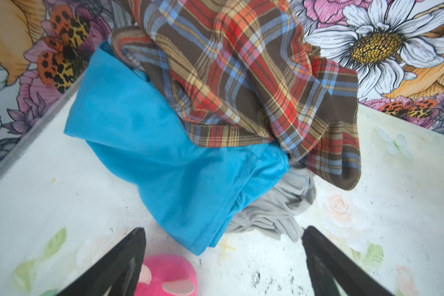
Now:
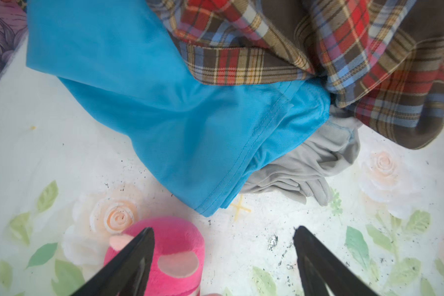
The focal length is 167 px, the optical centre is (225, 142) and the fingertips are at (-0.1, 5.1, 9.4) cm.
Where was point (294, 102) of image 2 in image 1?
[263, 158]
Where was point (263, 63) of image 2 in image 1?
[238, 134]
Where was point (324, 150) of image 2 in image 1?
[290, 194]
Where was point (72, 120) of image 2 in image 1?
[90, 174]
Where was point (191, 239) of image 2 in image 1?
[187, 270]
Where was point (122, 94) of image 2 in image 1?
[136, 153]
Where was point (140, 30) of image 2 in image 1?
[157, 113]
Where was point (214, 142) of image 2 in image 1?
[205, 188]
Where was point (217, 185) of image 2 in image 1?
[207, 224]
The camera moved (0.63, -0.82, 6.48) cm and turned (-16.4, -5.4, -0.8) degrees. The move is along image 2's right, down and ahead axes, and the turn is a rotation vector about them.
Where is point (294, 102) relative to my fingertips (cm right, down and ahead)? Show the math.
In image 1: (263, 158)
Lens distortion: small
With the camera's turn undone = (263, 158) rotated by (16.4, 5.4, 0.8) degrees = (281, 110)
Parallax in x = 281 − 294 = -13 px
Pixels from centre = 281 − 225 = 56 px
Depth = (focal length × move right − pixels from centre × move ahead) ÷ parallax = (167 × 0.63 − 56 × 6.48) ÷ (-13) = (105.21 − 362.88) ÷ (-13) = -257.67 ÷ (-13) = 19.8 cm
Right of the camera ≈ 8.3 cm
Down from the camera ≈ -4.5 cm
Offset = (right, down, depth) − fingertips = (8.3, -4.5, 19.8) − (-0.1, 5.1, 9.4) = (8.4, -9.6, 10.4) cm
If I closed now, would that point be between the fingertips? no
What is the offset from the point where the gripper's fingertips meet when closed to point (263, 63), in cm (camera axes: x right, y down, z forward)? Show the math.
In image 1: (238, 134)
Lens distortion: small, but non-square pixels can throw off triangulation
Estimated depth ≈ 15.0 cm
Right of the camera ≈ 3.4 cm
Down from the camera ≈ -6.7 cm
Offset = (right, down, depth) − fingertips = (3.4, -6.7, 15.0) − (-0.1, 5.1, 9.4) = (3.5, -11.8, 5.6) cm
If I closed now, would that point be between the fingertips? no
